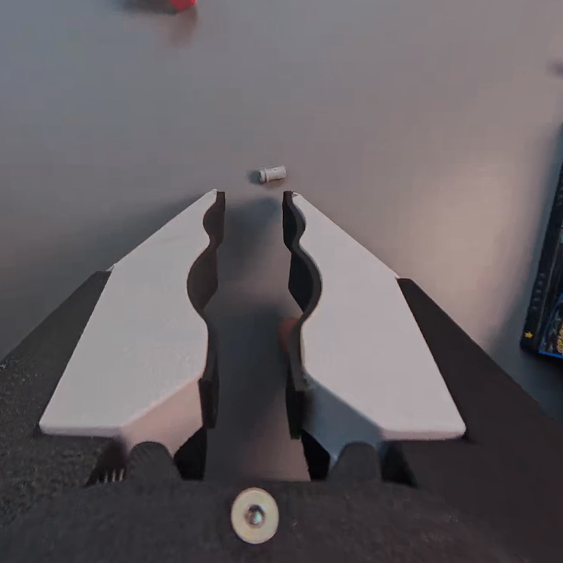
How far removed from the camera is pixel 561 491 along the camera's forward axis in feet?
0.204

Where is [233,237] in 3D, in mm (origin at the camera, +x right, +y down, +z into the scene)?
(-19, -18, 154)

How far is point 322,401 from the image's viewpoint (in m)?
0.073

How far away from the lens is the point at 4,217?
0.144 meters

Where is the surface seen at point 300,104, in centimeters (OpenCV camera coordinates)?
(0.7, -7.3, 15.7)

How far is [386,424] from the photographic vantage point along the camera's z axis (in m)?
0.068

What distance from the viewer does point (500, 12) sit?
16.7 centimetres

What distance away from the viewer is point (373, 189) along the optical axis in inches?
6.32

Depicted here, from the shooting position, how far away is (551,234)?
16.5 cm

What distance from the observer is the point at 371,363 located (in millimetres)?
77

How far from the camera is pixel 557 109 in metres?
0.169

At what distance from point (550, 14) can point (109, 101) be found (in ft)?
0.626

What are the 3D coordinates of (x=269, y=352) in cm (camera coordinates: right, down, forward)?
(-0.5, 2.5, 15.6)

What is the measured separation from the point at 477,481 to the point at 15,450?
0.067 metres
